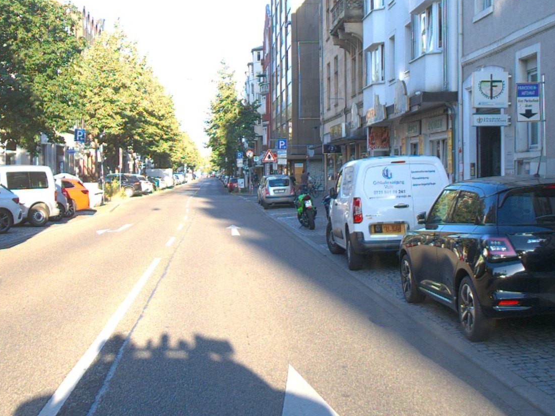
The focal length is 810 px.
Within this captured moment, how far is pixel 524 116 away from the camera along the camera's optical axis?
16134mm

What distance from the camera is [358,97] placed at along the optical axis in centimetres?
3838

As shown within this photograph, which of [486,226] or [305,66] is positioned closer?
[486,226]

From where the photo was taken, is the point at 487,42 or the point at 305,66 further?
the point at 305,66

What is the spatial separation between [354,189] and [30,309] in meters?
6.08

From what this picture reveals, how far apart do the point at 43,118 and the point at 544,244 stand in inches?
1054

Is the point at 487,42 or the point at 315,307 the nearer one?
the point at 315,307

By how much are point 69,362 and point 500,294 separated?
383 centimetres

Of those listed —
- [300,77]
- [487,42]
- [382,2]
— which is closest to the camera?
[487,42]

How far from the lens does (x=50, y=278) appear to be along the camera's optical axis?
1236 cm

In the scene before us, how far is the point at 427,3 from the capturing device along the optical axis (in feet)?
79.5

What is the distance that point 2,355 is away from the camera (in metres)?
6.96

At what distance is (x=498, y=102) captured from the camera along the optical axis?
61.3ft

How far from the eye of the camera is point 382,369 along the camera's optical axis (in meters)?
6.75

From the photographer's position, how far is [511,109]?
61.8 ft

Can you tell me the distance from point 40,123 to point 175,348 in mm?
27522

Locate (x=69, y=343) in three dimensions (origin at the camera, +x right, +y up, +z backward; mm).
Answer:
(-1958, -1214, -7520)

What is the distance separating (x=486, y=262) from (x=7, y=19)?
27.4 metres

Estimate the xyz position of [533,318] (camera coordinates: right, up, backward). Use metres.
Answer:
(2.71, -1.11, -8.76)

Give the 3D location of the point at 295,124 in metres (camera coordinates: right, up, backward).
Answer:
(1.56, 6.91, -69.77)

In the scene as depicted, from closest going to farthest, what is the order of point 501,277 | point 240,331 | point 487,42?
1. point 501,277
2. point 240,331
3. point 487,42

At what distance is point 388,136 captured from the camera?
31.4 m

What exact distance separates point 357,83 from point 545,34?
71.3 ft
